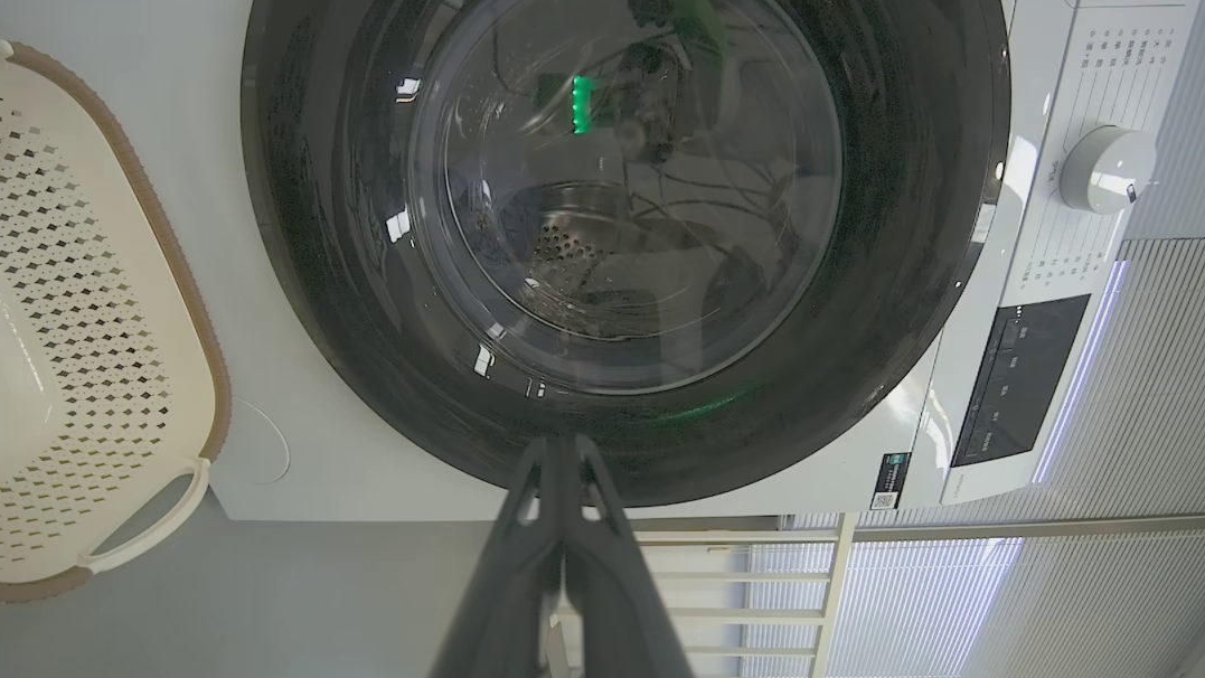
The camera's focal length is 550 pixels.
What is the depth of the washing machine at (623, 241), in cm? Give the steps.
Real size ≈ 56.9 cm
Endpoints: (263, 241), (1118, 241)
Apparent size = 1118 - 263 = 855 px
Depth = focal length × real size / apparent size = 550 × 56.9 / 855 = 36.6 cm
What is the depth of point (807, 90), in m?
0.330
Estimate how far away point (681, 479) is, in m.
0.417
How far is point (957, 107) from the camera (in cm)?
29.0
